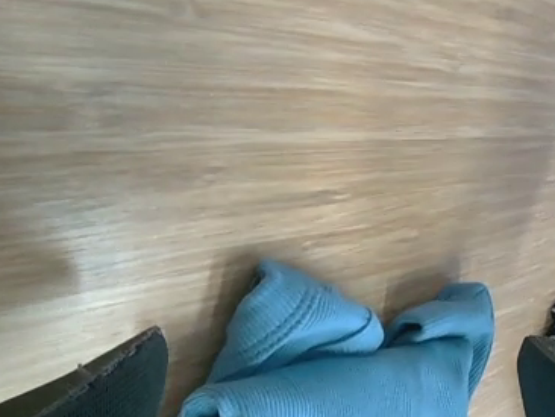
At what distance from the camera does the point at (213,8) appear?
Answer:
Depth: 16.3 cm.
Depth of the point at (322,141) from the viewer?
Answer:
The depth is 20.2 cm.
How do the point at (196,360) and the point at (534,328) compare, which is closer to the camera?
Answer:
The point at (196,360) is closest.
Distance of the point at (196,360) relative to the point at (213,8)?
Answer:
About 10.7 cm, straight-line.
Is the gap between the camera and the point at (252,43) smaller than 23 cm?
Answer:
Yes.
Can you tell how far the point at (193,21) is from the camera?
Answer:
The point at (193,21) sits about 16.1 cm away.
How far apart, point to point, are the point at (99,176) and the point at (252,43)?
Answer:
I'd say 5.6 cm.
